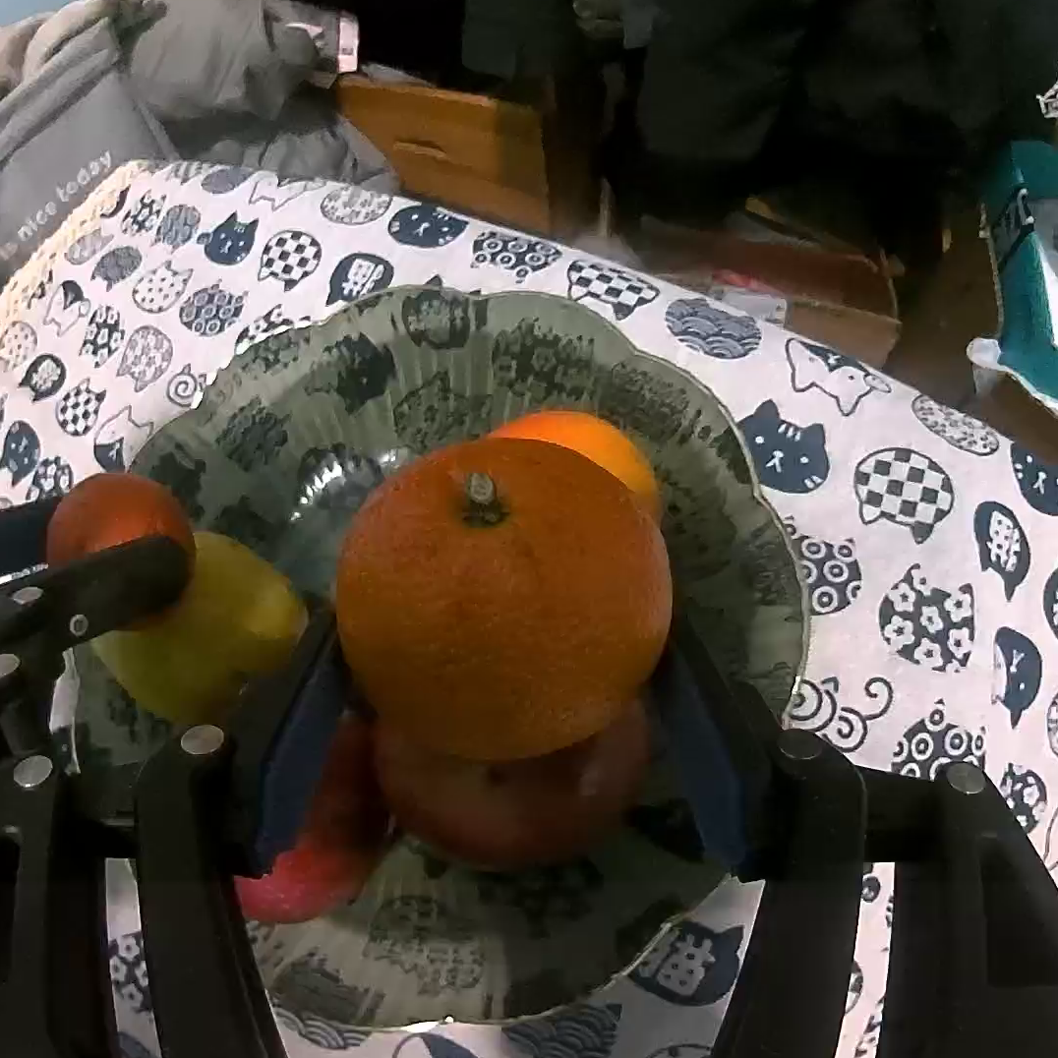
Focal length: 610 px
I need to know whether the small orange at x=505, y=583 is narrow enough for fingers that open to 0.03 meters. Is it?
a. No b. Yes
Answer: a. No
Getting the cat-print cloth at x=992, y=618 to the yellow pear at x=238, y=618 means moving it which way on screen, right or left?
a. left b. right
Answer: a. left
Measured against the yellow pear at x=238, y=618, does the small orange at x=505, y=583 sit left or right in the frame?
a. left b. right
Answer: b. right
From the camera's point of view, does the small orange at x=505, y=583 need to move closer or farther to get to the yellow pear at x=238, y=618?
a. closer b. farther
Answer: b. farther
